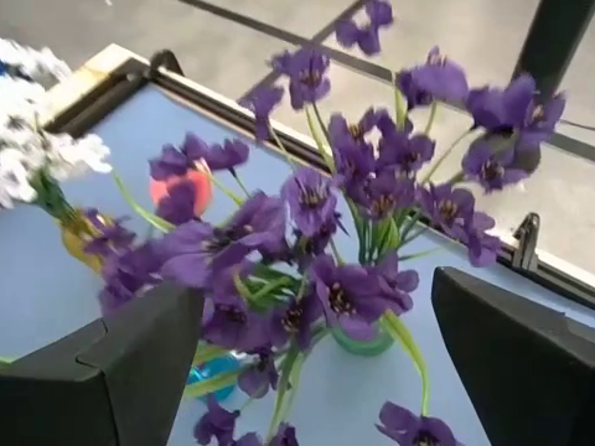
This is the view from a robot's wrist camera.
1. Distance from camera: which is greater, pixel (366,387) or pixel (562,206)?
Probably pixel (562,206).
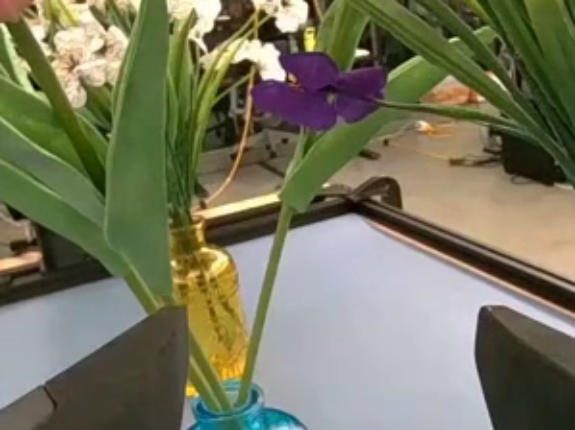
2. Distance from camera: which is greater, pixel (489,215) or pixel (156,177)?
Probably pixel (489,215).
